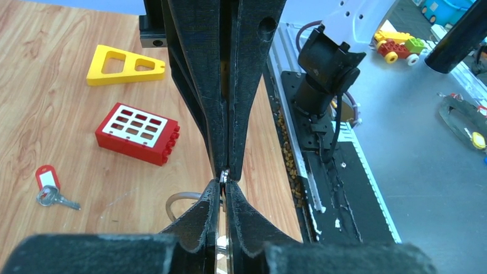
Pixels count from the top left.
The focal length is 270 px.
Suppose the frame gets spun around a half turn. Would the red tag @ (46,173) then be to the right or left of the red block @ (137,133)? right
Trimming a strip off just one side edge, which side, right or left, would you crop to cut out the red block @ (137,133) but keep the red tag @ (46,173)? right
Suppose you stand behind the camera facing the same way. Which shoulder, right or left, is the key @ (49,197) closer to? left
